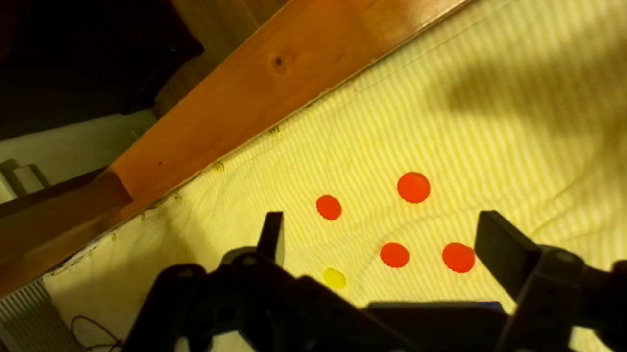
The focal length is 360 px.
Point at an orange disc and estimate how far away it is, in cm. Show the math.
Pixel: (414, 187)
Edges: (402, 176), (425, 199)
Span in the image = √((425 - 402)² + (199 - 176)²) = 33 px
Real span ≈ 3.2 cm
Depth = focal length · real span / span in the image = 360 · 3.2 / 33 = 34.9 cm
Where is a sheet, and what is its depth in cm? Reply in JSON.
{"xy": [362, 157], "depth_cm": 37.3}
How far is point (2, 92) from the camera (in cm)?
109.4
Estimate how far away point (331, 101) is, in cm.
36.8
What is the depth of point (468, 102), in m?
0.304
